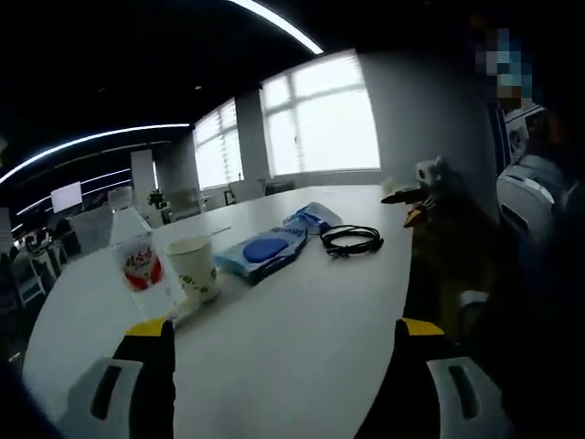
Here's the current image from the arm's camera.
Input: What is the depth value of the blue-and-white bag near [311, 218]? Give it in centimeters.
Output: Approximately 49.5 cm.
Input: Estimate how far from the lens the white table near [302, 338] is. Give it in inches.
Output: Approximately 6.9 in.
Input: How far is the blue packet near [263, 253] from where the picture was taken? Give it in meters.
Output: Approximately 0.365 m.
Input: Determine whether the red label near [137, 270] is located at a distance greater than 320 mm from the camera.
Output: No.
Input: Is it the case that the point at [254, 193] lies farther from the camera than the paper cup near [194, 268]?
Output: Yes.
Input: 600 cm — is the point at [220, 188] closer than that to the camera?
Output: Yes.
